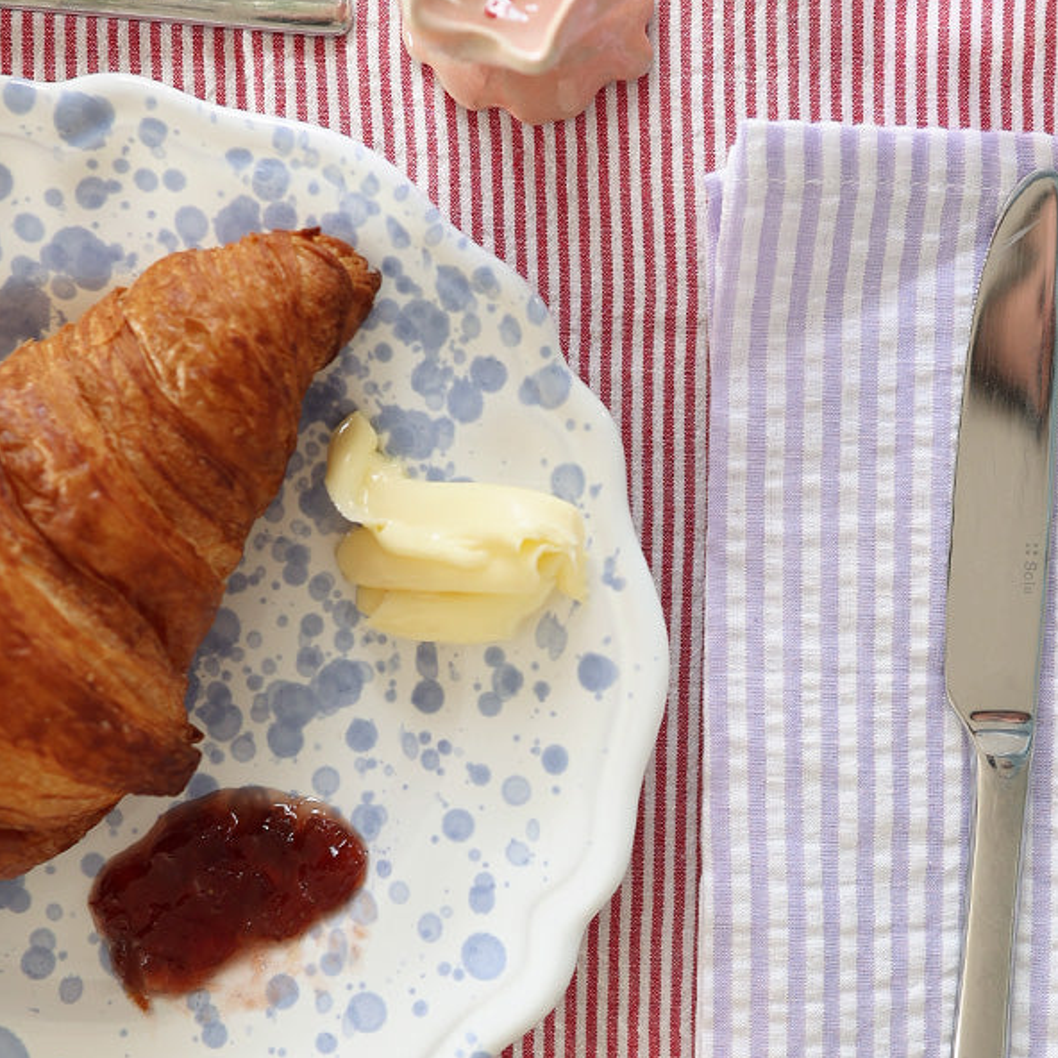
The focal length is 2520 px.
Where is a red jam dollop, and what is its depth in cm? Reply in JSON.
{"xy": [222, 885], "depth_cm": 47.2}
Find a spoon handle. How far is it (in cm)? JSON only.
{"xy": [163, 6], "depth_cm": 47.8}
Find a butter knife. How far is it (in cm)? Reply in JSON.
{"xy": [998, 703], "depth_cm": 47.8}
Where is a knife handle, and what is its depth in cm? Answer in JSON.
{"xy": [982, 1039], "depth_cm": 47.8}
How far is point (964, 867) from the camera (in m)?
0.482
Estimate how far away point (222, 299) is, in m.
0.439
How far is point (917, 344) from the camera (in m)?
0.478
